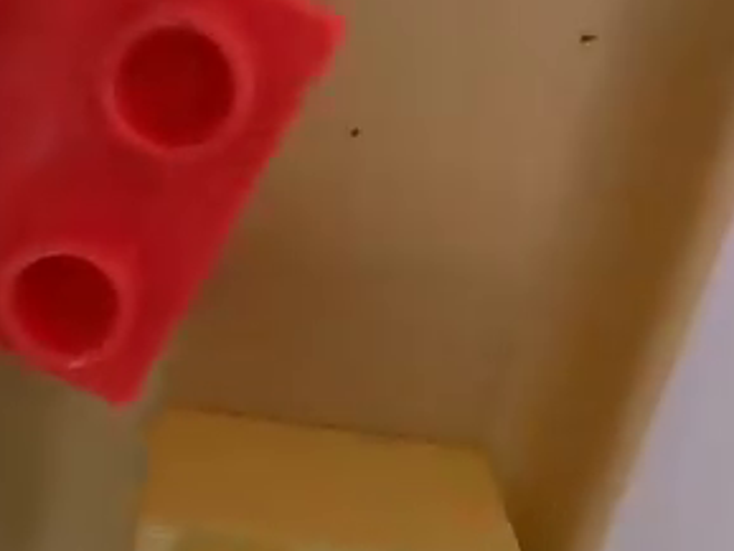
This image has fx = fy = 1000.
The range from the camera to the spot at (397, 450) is 9.4 cm.
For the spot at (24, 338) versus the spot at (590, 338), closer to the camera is the spot at (24, 338).
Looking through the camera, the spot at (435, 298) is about 9.1 cm away.
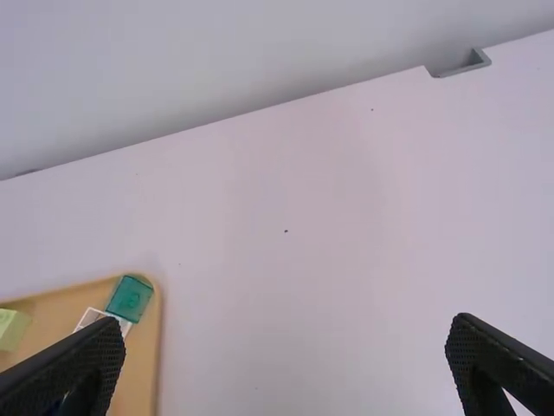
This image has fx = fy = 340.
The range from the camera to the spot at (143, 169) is 40.4 cm.
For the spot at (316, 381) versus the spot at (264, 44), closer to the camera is the spot at (316, 381).
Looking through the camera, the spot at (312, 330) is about 25.8 cm away.
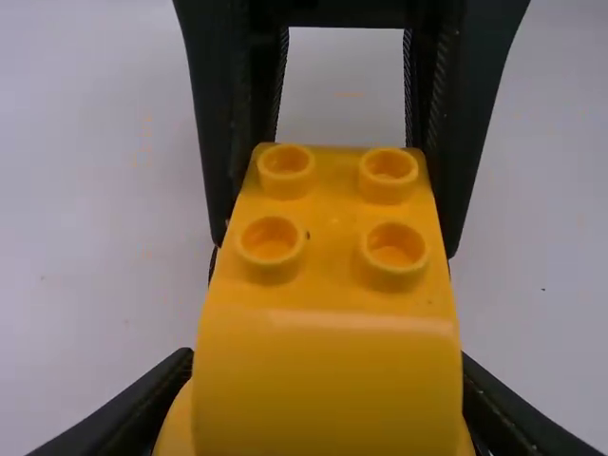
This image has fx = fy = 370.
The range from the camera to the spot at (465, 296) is 11.9 cm.
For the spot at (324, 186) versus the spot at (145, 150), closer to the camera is the spot at (324, 186).
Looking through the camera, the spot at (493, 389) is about 6.8 cm away.
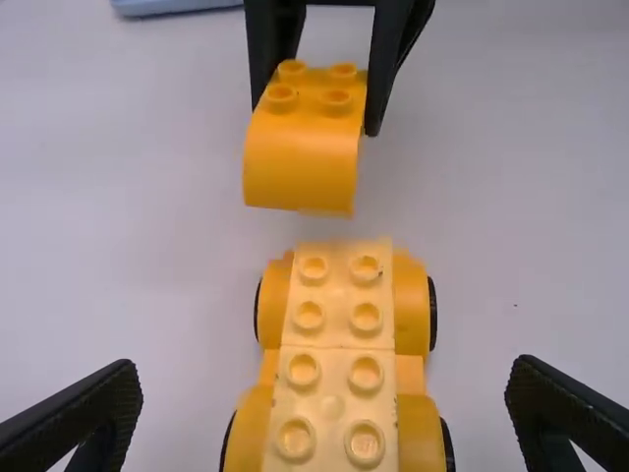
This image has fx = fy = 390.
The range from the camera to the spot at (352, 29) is 31.9 cm.
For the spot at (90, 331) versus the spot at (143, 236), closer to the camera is the spot at (90, 331).
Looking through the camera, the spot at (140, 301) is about 16.6 cm away.
